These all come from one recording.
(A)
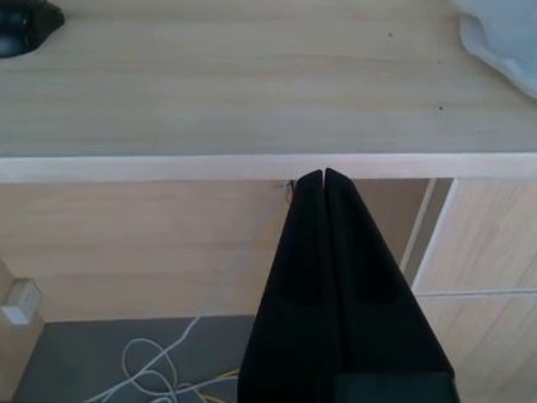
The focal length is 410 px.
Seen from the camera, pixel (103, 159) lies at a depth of 274 millimetres.
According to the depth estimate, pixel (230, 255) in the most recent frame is 1103 millimetres from the camera.
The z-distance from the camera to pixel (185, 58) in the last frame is 354 millimetres.
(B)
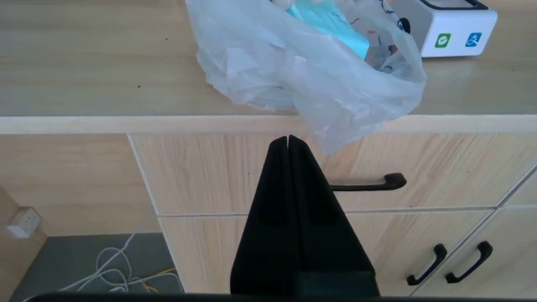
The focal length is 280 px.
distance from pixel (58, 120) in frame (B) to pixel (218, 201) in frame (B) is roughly 188 millimetres
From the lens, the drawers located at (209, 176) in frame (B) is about 315 millimetres away.
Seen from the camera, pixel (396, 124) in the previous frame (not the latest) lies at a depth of 283 millimetres.
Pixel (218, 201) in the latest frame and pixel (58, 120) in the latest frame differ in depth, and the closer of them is pixel (58, 120) in the latest frame.
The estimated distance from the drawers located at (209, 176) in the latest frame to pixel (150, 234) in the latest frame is 1098 millimetres.
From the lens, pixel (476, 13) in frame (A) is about 350 millimetres away.
